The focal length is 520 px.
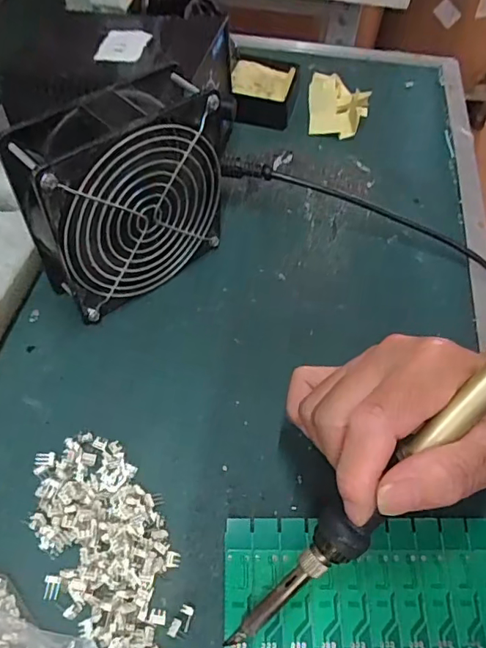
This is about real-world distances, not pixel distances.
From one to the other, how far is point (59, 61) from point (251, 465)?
30.7cm

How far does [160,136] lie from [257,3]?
56.9cm

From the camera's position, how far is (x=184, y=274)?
1.225ft

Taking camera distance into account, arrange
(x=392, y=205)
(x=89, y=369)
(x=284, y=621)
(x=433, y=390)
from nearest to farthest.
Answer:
1. (x=433, y=390)
2. (x=284, y=621)
3. (x=89, y=369)
4. (x=392, y=205)

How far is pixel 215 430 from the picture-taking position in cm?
30.6

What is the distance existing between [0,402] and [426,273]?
0.305 metres

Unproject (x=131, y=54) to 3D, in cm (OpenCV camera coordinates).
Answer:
(-7.7, -18.6, 37.8)

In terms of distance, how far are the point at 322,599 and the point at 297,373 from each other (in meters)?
0.112

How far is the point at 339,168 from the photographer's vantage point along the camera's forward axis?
458 mm

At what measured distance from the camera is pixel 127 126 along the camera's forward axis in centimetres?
27.2

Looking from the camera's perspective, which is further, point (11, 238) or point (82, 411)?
point (11, 238)

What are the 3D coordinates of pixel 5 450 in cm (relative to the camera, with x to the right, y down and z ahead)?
(-13.6, 7.3, 29.0)

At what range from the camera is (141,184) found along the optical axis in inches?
11.84

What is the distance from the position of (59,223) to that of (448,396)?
8.38 inches

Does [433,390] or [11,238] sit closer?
[433,390]

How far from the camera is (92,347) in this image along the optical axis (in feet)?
1.103

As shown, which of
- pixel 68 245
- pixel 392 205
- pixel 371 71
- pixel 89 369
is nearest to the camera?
pixel 68 245

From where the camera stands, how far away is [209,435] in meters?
0.304

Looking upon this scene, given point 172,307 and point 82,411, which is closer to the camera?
point 82,411

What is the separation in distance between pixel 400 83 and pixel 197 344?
1.234 feet

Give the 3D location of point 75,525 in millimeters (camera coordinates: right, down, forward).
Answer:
(-85, 102, 254)

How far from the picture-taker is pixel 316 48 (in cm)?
57.5

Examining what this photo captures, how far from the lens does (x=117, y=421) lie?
30.5 centimetres
